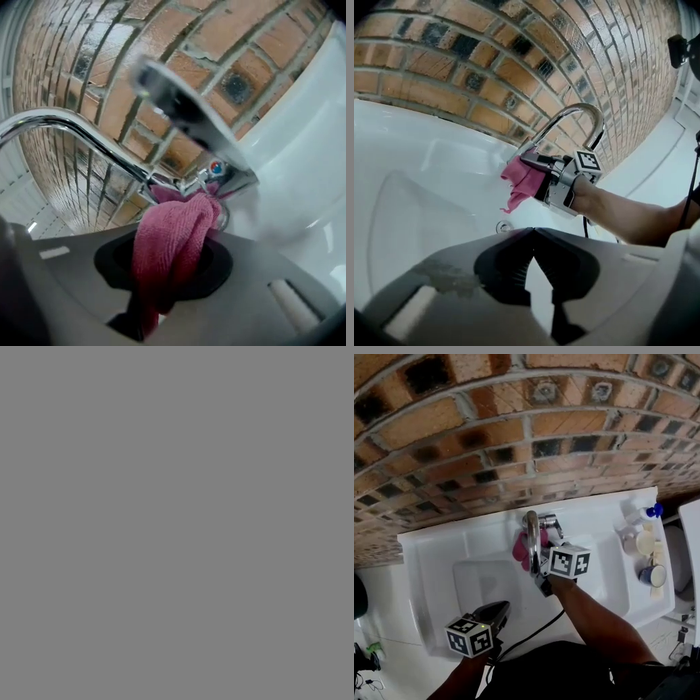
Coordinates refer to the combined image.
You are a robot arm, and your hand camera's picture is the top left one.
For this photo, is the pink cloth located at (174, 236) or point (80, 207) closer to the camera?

the pink cloth located at (174, 236)

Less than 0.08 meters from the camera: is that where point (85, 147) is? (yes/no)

no

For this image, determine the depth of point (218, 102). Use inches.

~4.1 inches

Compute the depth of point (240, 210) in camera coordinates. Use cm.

~10.4 centimeters

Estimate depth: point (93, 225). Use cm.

~55.8 centimeters

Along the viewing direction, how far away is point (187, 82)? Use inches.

~3.8 inches

